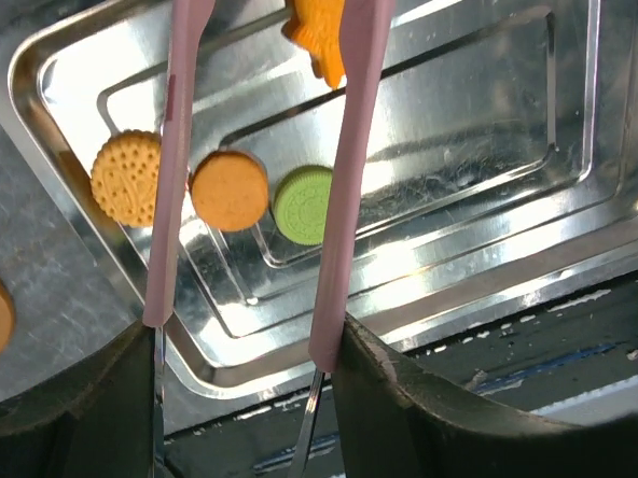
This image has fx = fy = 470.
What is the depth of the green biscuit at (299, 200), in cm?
26.5
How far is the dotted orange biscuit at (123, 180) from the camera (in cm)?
24.0
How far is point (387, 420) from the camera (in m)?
0.083
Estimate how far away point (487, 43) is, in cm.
22.9
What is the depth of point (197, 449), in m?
0.372
